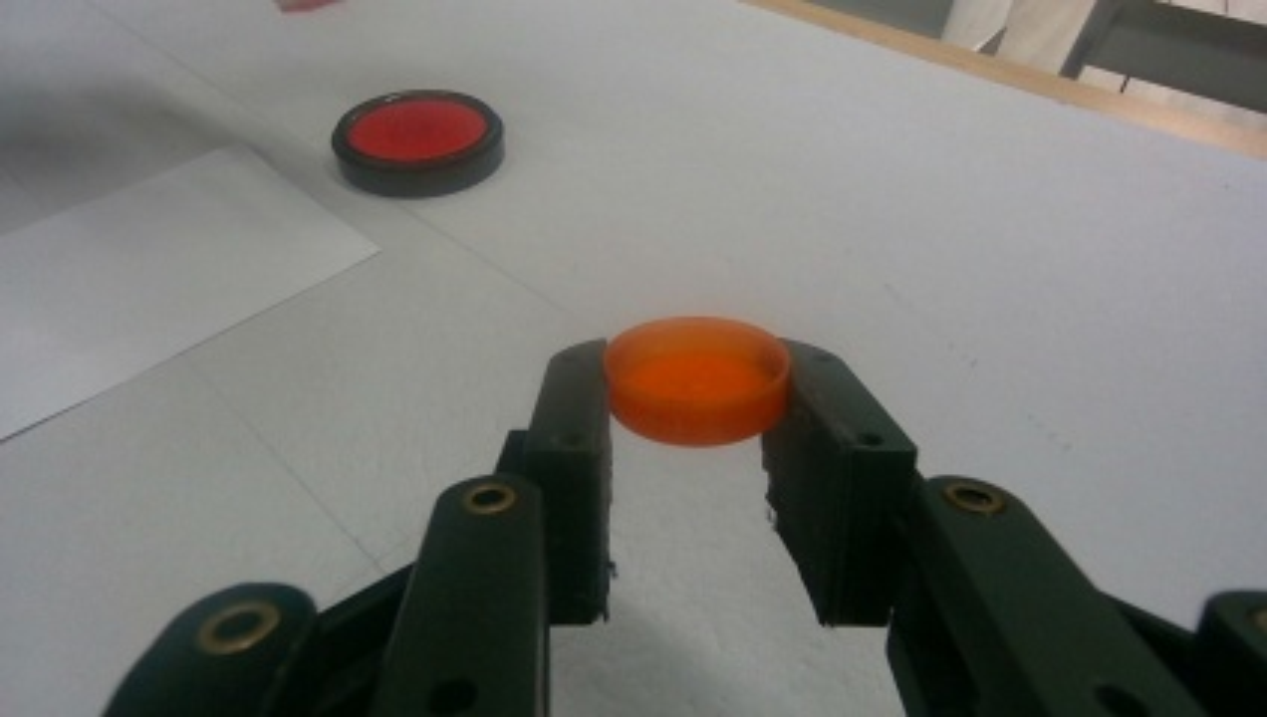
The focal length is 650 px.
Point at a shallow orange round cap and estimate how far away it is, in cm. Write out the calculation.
Pixel: (697, 365)
Edge pixels: (608, 380), (787, 380)
Span in pixels = 787 - 608 = 179 px
Physical span ≈ 2.3 cm
Distance from the camera = focal length · physical span / span in pixels = 650 · 2.3 / 179 = 8.4 cm
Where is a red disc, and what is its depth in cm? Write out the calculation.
Pixel: (416, 129)
Edge pixels: (351, 129), (485, 129)
Span in pixels = 485 - 351 = 134 px
Physical span ≈ 5.5 cm
Distance from the camera = focal length · physical span / span in pixels = 650 · 5.5 / 134 = 26.7 cm
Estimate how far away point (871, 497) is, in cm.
6.6
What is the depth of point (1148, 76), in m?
1.306
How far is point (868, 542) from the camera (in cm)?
6.7
